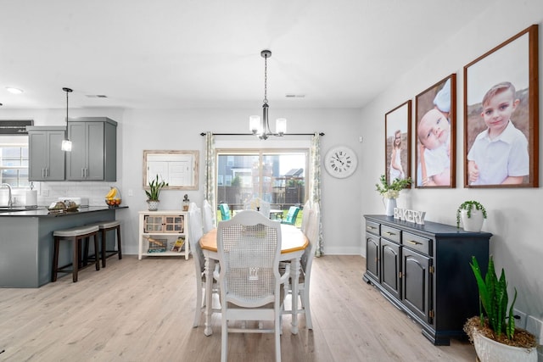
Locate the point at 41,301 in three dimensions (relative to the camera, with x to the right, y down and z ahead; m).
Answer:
(-2.52, 1.32, 2.99)

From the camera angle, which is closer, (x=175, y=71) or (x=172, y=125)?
(x=175, y=71)

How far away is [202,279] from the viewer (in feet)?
8.18

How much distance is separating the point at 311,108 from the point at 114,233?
173 inches

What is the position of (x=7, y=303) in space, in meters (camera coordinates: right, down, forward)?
(-2.83, 1.31, 2.92)

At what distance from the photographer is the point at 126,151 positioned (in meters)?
5.19

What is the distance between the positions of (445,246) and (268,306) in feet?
4.80

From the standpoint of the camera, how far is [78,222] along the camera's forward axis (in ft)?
13.8

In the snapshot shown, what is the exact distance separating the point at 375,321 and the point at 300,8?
2871mm

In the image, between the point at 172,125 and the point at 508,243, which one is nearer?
the point at 508,243

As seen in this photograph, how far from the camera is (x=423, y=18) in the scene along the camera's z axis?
7.91 feet

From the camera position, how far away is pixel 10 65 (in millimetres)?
3369

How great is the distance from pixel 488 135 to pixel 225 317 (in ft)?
8.15

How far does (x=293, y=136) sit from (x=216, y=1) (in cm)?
313

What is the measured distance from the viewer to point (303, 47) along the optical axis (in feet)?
9.61

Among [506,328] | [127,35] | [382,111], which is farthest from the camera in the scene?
[382,111]

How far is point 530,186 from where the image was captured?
74.2 inches

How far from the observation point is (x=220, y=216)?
5.48 metres

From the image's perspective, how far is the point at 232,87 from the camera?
410 centimetres

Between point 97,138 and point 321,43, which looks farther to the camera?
point 97,138

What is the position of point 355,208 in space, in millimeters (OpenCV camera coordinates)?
(1592, 512, 5156)

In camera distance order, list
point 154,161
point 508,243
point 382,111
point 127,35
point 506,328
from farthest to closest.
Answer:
point 154,161 → point 382,111 → point 127,35 → point 508,243 → point 506,328

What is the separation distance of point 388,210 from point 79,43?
3.98m
